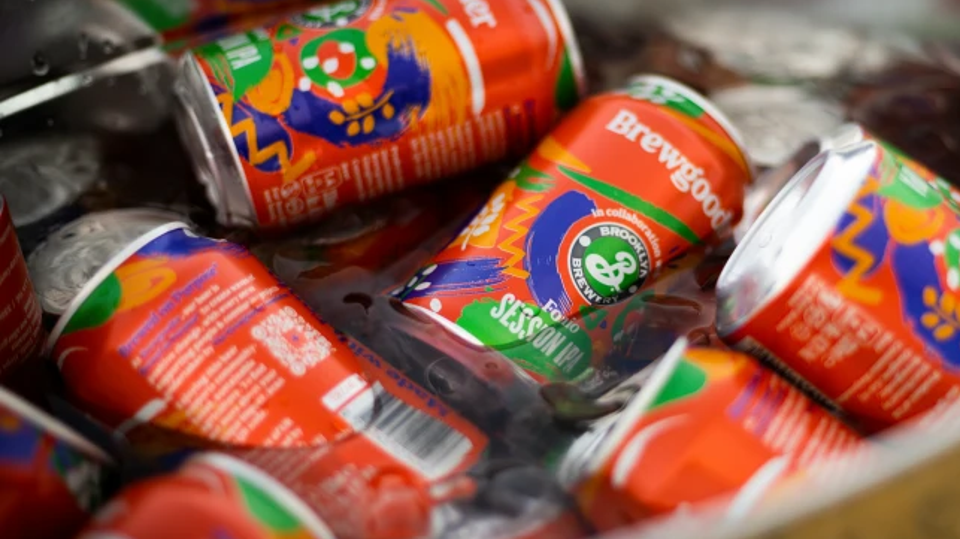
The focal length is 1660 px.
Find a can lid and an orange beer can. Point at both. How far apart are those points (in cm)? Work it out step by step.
Can lid: at (790, 232), depth ≈ 41.4 cm
Orange beer can: at (235, 368), depth ≈ 40.6 cm
Gap in the image plane ≈ 14.1 cm
Depth gap = 41.4 − 40.6 = 0.8 cm
Total distance = √(gap in the image plane² + depth gap²) = √(14.1² + 0.8²) = 14.1 cm
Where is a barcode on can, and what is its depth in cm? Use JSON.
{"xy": [408, 433], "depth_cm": 41.6}
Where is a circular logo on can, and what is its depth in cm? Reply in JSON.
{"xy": [608, 263], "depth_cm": 45.2}
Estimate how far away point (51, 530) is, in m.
0.380
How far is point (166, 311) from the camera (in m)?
0.406
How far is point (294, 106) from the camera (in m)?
0.472
